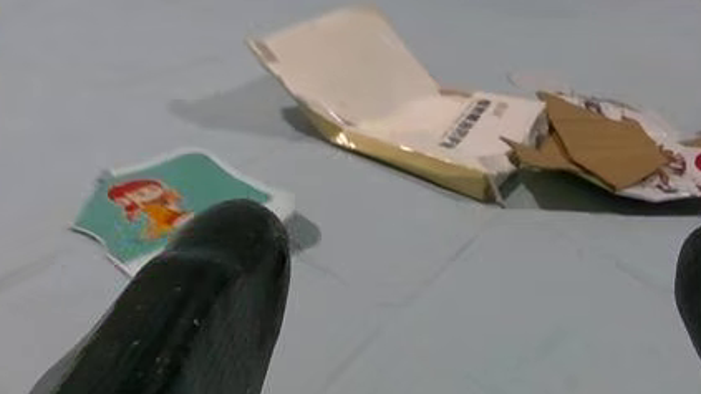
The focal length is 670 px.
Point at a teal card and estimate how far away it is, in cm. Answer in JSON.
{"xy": [143, 202], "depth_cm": 27.4}
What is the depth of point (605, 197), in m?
0.36
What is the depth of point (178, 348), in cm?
6.3
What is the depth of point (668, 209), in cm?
36.1
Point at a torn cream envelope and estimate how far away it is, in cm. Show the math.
Location: (345, 65)
Edge pixels: (280, 33), (514, 167)
Size in pixels = √((514 − 280)² + (167 − 33)²) = 270 px
True size ≈ 14.7 cm
Depth = focal length × true size ÷ size in pixels = 670 × 14.7 ÷ 270 = 36.5 cm
